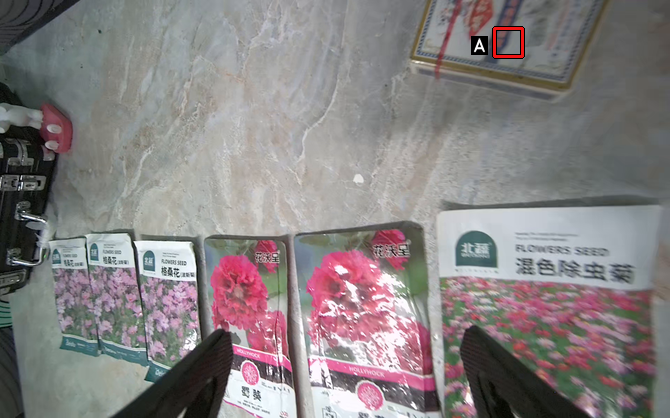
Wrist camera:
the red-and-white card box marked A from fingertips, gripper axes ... 96 millimetres right, 107 millimetres up, 99 millimetres forward.
